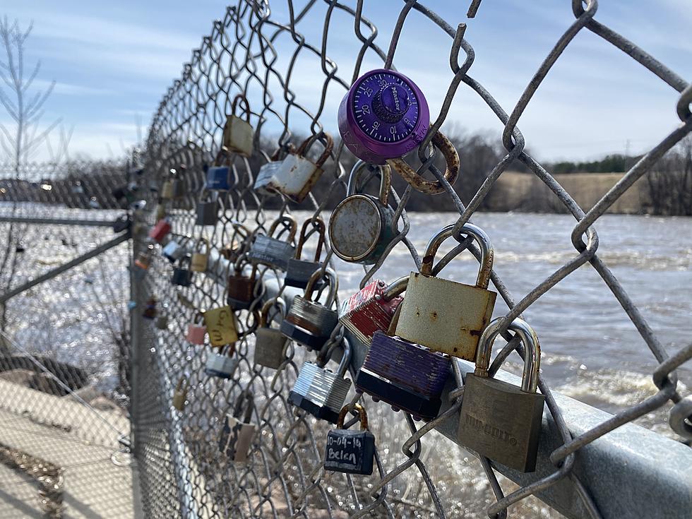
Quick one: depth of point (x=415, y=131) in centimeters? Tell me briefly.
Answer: 49.2 centimetres, roughly.
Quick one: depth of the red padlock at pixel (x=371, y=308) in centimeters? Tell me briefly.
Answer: 51.6 centimetres, roughly.
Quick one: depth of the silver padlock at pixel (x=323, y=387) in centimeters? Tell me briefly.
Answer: 58.9 centimetres, roughly.
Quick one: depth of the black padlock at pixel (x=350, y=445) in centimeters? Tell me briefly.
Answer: 56.2 centimetres, roughly.
